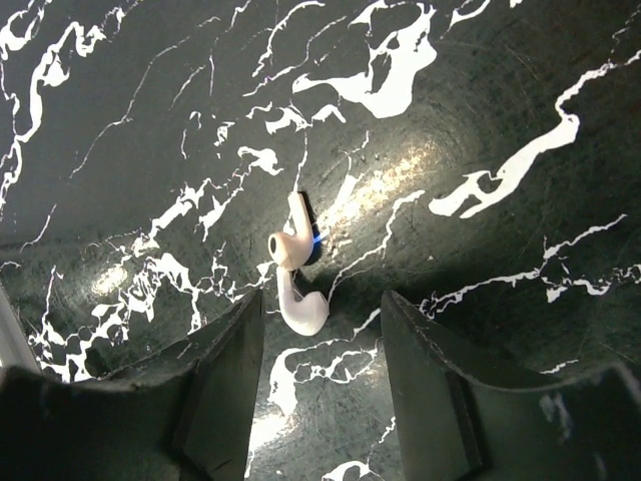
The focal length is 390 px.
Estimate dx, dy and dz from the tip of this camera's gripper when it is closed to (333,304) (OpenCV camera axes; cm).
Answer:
(0.5, 0.5, 1.5)

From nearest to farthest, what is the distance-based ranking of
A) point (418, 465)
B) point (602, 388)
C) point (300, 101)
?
point (602, 388)
point (418, 465)
point (300, 101)

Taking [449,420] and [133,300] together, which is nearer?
[449,420]

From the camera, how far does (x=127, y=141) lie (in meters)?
0.20

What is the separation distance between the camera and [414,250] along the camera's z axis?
0.15 metres

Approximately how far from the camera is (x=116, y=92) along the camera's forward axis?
0.20m

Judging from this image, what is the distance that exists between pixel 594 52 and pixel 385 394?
5.42 inches

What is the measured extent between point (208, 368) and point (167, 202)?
5.41 inches

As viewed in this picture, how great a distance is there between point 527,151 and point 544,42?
1.32 inches

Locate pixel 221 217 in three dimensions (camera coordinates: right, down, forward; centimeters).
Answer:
(-4.8, -1.3, 18.4)

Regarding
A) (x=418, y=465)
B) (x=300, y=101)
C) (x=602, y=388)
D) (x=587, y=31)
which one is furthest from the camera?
(x=300, y=101)

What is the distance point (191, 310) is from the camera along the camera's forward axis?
19.9 centimetres

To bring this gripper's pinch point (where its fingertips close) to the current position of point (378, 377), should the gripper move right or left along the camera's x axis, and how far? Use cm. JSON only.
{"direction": "right", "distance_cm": 2.4}

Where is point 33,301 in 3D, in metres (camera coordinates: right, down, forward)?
(-0.195, 0.038, 0.261)

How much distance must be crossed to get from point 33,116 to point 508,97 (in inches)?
10.36

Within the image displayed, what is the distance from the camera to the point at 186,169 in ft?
0.62

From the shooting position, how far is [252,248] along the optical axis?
0.18 metres

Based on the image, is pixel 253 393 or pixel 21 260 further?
pixel 21 260

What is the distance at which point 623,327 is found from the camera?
0.398 feet

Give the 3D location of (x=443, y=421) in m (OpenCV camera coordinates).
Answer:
(0.022, 0.032, 0.071)

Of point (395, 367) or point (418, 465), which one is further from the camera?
point (395, 367)

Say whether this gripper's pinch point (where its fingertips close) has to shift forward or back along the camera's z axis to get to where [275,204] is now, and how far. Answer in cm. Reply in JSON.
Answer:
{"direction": "forward", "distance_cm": 2.1}

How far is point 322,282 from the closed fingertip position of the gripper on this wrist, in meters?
0.02

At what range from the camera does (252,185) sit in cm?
17.4

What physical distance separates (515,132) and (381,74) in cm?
5.2

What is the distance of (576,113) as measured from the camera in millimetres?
120

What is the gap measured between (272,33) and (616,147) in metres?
0.13
